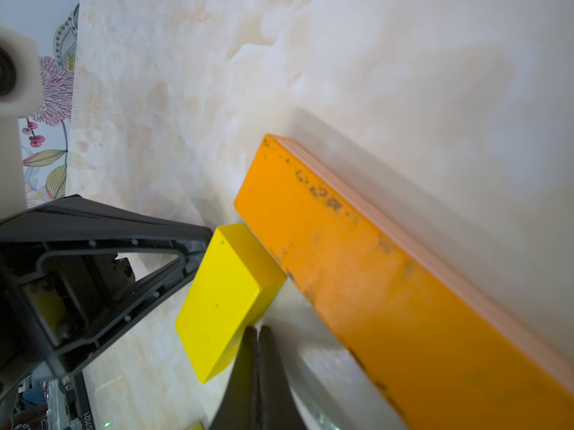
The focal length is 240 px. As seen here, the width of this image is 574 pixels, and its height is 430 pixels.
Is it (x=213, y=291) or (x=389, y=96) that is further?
(x=213, y=291)

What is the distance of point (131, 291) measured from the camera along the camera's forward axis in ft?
0.354

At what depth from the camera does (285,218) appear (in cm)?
7.0

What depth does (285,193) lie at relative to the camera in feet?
0.227

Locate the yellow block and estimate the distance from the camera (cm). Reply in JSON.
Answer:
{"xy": [226, 298], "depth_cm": 8.7}

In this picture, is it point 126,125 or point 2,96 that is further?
point 126,125

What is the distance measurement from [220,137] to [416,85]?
79 millimetres

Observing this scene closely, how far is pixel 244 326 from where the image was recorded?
0.292 feet

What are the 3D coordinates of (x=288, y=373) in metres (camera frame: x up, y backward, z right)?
(-0.055, -0.091, 0.000)

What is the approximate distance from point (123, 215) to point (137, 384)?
166 millimetres

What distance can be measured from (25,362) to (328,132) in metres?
0.135

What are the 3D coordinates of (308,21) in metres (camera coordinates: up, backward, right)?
(0.061, -0.080, 0.007)

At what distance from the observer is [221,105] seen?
0.108 m

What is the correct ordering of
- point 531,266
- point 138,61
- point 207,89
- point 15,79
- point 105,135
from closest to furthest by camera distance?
point 531,266
point 15,79
point 207,89
point 138,61
point 105,135

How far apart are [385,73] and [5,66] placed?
0.411ft

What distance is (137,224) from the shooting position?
0.292ft

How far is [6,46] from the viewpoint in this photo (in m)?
0.071

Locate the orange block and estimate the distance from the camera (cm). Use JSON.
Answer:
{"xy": [391, 279], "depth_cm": 5.5}

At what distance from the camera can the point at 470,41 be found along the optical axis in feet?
0.187
